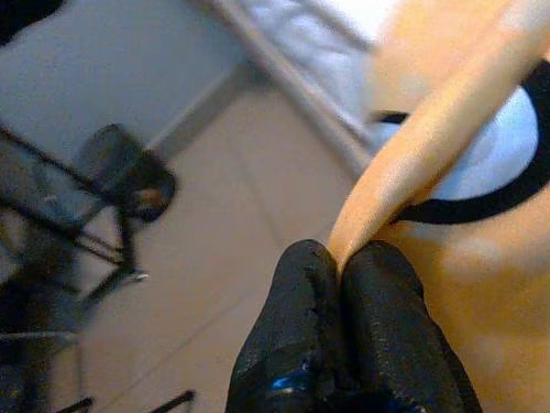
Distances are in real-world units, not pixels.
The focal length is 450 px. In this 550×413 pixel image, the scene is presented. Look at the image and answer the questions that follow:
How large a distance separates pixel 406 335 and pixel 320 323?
1.3cm

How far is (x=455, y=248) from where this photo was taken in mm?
103

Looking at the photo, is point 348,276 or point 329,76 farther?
point 329,76

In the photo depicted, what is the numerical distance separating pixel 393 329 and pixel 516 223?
50 millimetres

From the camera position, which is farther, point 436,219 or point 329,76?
point 329,76

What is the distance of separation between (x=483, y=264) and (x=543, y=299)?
1.5 centimetres

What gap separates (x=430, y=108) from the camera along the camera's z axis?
91 millimetres

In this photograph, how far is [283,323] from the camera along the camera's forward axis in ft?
0.219

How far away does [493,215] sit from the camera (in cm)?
9.9

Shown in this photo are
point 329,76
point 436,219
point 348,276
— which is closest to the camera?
point 348,276

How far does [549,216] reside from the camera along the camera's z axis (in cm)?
9.3

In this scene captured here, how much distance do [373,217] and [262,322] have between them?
36mm

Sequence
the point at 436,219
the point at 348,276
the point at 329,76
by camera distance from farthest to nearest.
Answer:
1. the point at 329,76
2. the point at 436,219
3. the point at 348,276

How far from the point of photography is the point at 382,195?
9.1cm

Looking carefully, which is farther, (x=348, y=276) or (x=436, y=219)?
(x=436, y=219)

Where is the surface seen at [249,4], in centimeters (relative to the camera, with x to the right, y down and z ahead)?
(-3.0, -24.3, 55.0)

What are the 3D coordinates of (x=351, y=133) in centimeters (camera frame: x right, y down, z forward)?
(6.4, -6.0, 37.2)

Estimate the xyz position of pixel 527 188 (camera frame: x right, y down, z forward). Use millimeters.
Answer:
(56, -4, 96)

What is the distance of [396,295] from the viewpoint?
0.236 ft

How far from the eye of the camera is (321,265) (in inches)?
3.21

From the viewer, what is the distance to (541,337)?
0.096 meters
